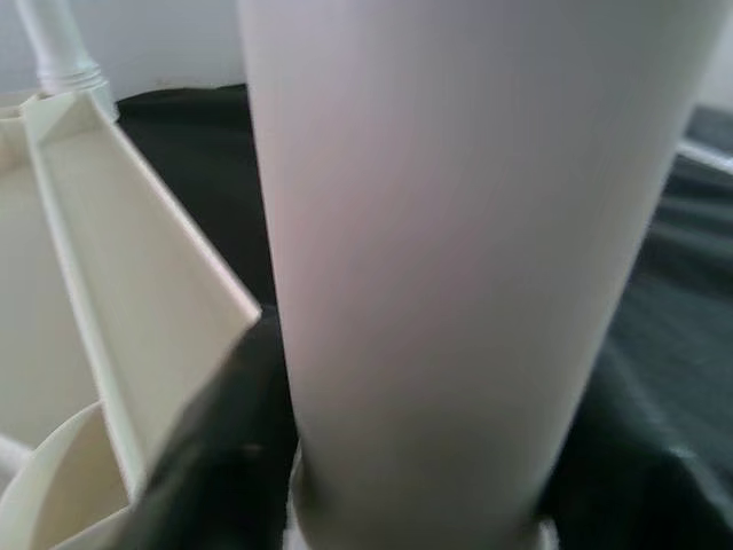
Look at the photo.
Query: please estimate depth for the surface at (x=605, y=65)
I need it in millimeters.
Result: Around 39 millimeters.
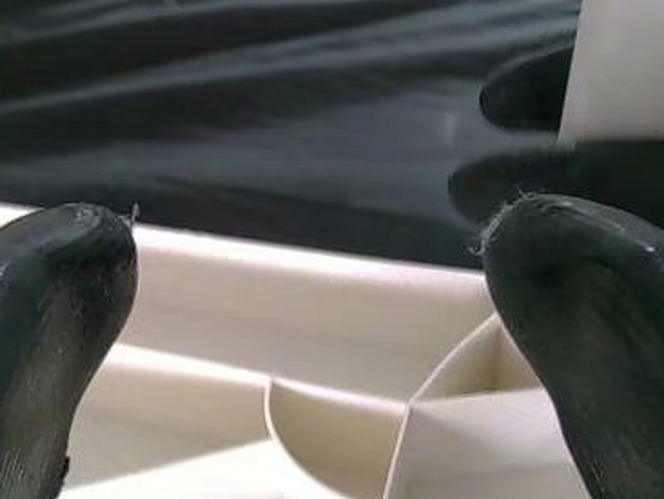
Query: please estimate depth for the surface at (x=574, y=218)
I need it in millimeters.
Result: Around 88 millimeters.
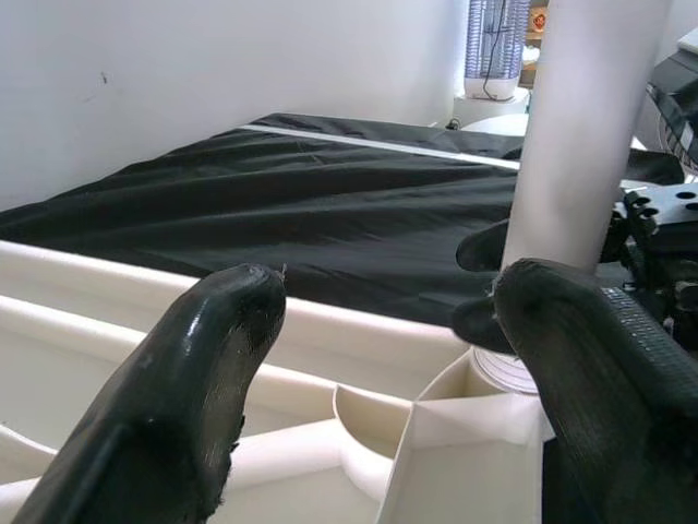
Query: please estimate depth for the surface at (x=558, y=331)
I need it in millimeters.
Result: Around 76 millimeters.
